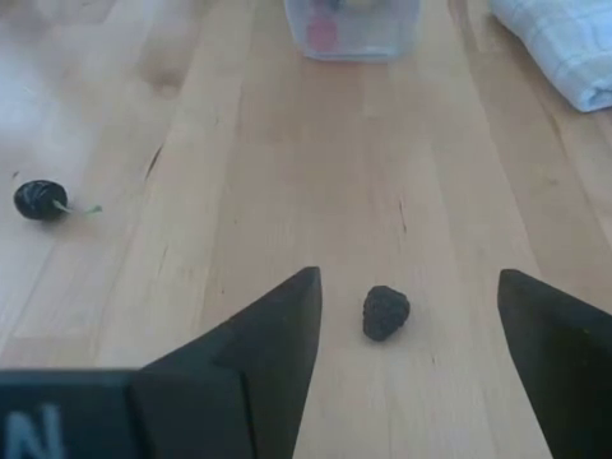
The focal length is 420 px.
If the dark berry at (386,313) and the dark cherry at (40,199) swapped places, which way would the dark berry at (386,313) have to move across the image, left or right?
Left
If the dark berry at (386,313) were moved slightly leftward in the frame, would it get farther from the dark cherry at (40,199) in the image?
No
Suppose the picture is drawn on a screen starting at its top row. Which shows up first, the dark cherry at (40,199) or the dark berry at (386,313)?
The dark cherry
If you slide a card upward over the picture from the bottom, which of the dark berry at (386,313) or the dark cherry at (40,199) disappears sooner?
The dark berry
